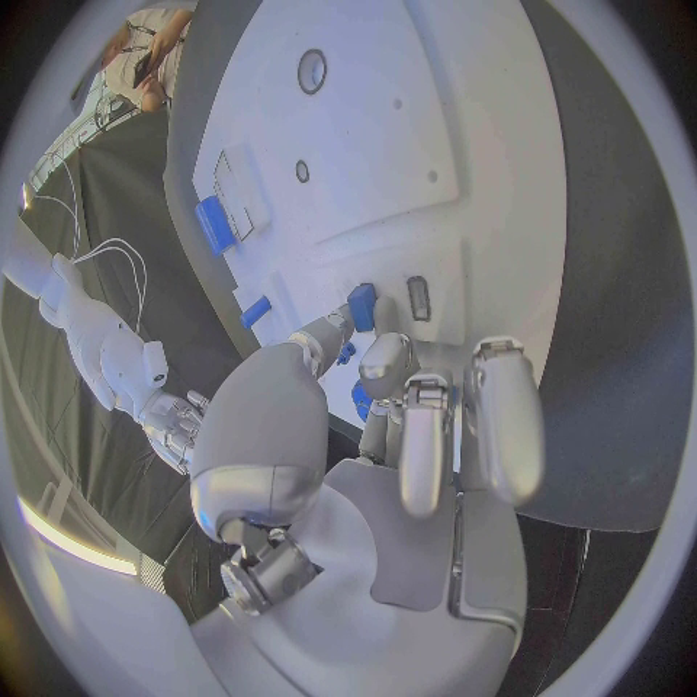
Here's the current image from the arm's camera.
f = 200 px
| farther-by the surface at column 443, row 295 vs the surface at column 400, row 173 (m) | 0.02 |
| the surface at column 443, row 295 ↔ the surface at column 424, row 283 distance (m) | 0.01 |
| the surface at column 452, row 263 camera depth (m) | 0.09 |
